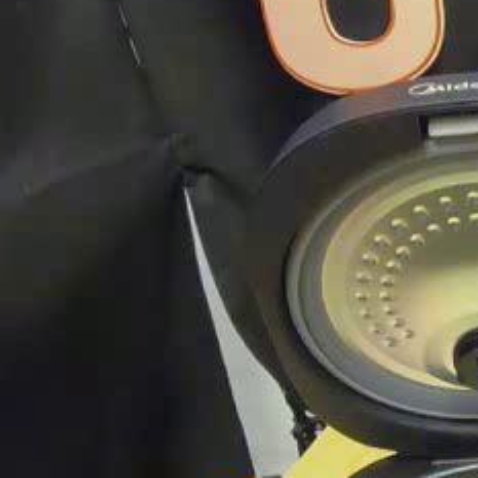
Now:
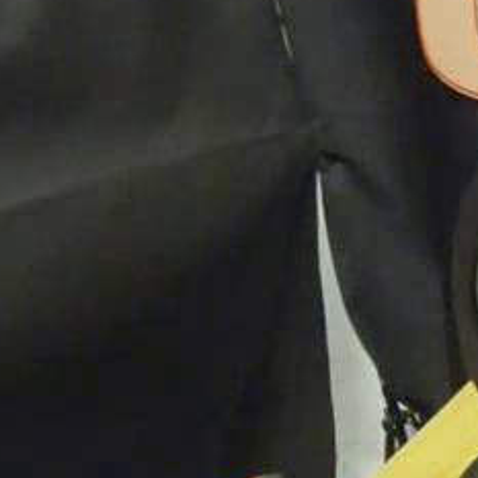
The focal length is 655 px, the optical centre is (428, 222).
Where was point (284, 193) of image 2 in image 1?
[151, 213]
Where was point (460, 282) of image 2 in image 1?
[269, 310]
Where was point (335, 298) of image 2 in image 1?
[222, 314]
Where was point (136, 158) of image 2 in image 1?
out of view
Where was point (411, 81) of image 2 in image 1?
[265, 81]
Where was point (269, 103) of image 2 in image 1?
[124, 121]
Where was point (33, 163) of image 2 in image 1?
out of view
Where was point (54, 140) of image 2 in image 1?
out of view
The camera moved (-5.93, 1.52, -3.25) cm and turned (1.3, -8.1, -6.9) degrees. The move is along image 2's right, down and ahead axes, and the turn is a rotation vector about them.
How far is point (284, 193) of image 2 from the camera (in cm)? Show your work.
Same point in image 1: (151, 213)
Lens distortion: too large to triangulate
Estimated depth ≈ 109.7 cm
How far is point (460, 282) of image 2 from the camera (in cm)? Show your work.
Same point in image 1: (269, 310)
Lens distortion: too large to triangulate
Estimated depth ≈ 38.2 cm
